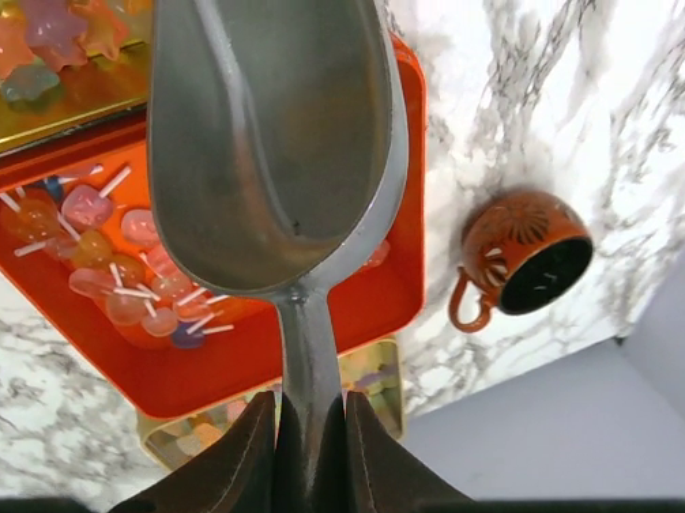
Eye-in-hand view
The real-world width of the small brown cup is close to 9.7 cm.
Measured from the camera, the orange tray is 33.7 cm away.
